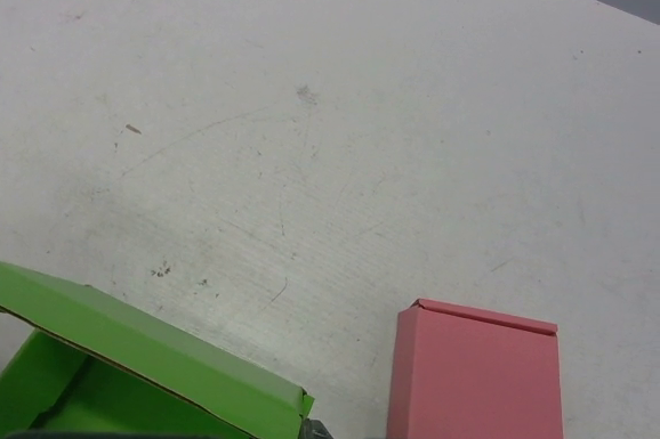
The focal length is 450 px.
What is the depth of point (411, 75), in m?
0.35
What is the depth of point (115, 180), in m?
0.29
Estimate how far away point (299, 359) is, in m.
0.25
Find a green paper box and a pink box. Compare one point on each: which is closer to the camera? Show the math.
Green paper box: pixel (146, 375), depth ≈ 11.7 cm
Pink box: pixel (475, 372), depth ≈ 23.2 cm
Comparison: 11.7 < 23.2
Closer: green paper box
